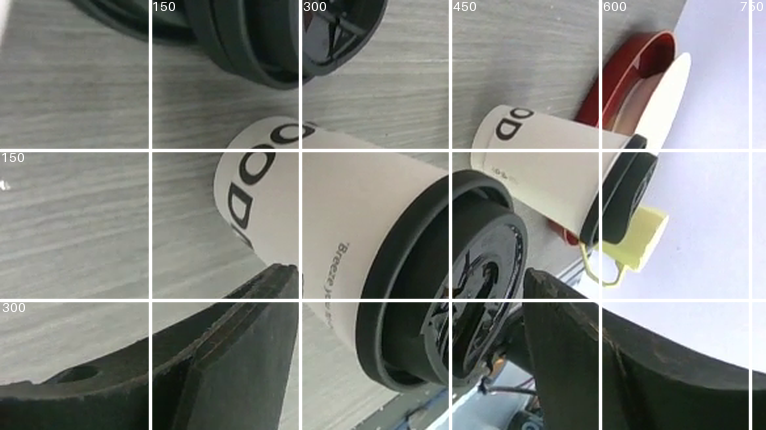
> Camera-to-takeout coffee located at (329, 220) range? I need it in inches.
approximately 7.3 inches
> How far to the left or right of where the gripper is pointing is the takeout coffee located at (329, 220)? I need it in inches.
left: 1.1 inches
